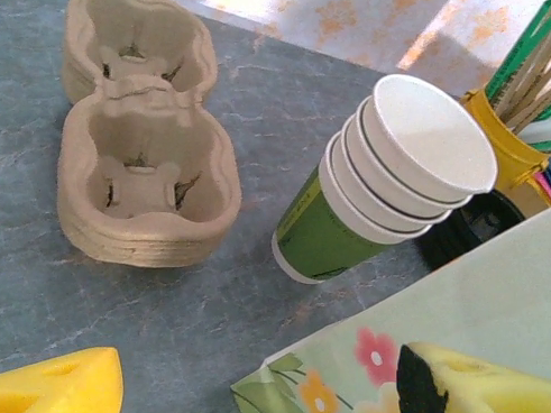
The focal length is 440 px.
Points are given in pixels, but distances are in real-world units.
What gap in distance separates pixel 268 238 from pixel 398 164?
156 millimetres

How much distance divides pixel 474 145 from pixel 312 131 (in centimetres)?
21.5

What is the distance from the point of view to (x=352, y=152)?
0.867 feet

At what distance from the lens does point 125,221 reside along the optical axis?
9.19 inches

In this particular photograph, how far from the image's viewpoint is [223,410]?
28.2 cm

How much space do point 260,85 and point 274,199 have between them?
148 millimetres

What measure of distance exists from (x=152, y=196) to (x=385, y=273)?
229 millimetres

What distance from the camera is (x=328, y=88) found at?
1.745 feet

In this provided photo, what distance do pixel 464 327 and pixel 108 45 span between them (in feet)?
1.056

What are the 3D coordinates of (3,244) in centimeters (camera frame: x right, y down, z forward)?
(-17.3, 2.4, 27.1)

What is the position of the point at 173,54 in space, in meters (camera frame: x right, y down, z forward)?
(-0.083, -0.123, 0.352)

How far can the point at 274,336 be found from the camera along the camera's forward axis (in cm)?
32.6

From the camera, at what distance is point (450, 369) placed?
78mm

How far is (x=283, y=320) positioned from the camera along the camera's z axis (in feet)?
1.105

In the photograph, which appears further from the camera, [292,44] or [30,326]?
[292,44]

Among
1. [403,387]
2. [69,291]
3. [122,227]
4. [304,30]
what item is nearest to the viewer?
[403,387]

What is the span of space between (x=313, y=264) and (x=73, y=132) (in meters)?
0.189

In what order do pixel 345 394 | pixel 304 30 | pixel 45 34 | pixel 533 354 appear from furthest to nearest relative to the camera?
pixel 304 30 > pixel 45 34 > pixel 345 394 > pixel 533 354

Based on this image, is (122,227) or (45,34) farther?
(45,34)

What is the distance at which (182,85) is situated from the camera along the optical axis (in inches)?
13.23

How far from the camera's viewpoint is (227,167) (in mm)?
283

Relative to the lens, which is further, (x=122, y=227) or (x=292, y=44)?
(x=292, y=44)

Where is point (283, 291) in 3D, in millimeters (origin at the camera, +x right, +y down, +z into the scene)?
(6, 67, 350)
